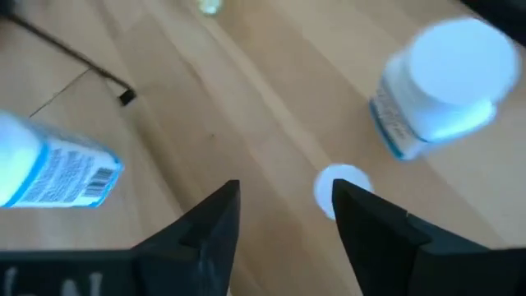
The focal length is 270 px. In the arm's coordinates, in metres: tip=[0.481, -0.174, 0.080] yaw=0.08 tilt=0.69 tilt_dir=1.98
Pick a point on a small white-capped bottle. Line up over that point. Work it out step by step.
Small white-capped bottle: pixel (449, 76)
Where the gripper would land: (307, 205)
Gap right in the image: about 0.068 m
Gap up in the image: about 0.044 m
Image right, in the arm's axes = (cos(yaw), sin(yaw)) = (cos(0.08), sin(0.08)) = (0.997, 0.080)
Image up, in the arm's axes = (-sin(yaw), cos(yaw)) = (-0.080, 0.997)
Move = gap right * image right + gap up * image up = 0.068 * (0.997, 0.080) + 0.044 * (-0.080, 0.997) = (0.064, 0.049) m
Target = tip + move = (0.481, -0.174) + (0.064, 0.049) = (0.545, -0.125) m
Length of the move = sqrt(0.064^2 + 0.049^2) = 0.081 m
Already lined up (within 0.02 m)? 0.081 >= 0.02, so no
